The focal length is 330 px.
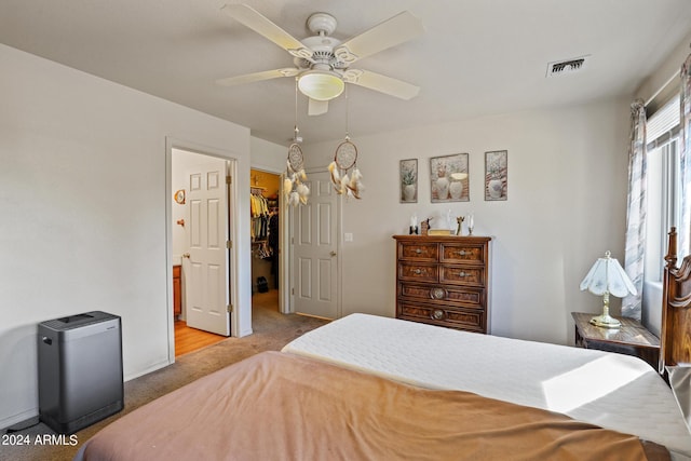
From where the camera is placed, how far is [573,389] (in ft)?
4.70

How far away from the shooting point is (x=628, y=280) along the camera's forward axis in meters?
2.44

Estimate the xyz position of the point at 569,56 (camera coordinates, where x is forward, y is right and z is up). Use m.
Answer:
(2.24, 1.52, 1.18)

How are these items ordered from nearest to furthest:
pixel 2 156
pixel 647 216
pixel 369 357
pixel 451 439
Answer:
pixel 451 439 < pixel 369 357 < pixel 2 156 < pixel 647 216

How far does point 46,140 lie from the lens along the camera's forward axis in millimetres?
2316

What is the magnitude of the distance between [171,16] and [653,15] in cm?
263

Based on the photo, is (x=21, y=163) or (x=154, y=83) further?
(x=154, y=83)

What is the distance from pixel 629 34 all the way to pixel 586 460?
7.61ft

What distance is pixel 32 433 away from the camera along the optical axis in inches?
82.5

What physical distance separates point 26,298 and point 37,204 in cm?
64

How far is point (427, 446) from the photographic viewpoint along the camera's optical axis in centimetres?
106

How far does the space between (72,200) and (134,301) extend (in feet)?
3.15

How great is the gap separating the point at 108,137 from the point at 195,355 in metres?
2.17

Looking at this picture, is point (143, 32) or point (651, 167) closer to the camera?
point (143, 32)

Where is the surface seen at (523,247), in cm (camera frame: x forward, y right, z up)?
(340, 183, -18)

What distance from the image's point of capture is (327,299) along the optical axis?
15.4ft

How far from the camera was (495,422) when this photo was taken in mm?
1178

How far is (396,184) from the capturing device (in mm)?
4098

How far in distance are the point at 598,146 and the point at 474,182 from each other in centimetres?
113

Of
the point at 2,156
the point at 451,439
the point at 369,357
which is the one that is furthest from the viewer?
the point at 2,156

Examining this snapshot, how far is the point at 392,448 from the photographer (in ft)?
3.45

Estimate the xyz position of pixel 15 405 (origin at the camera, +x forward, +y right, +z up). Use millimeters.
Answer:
(2174, -2178, -1155)
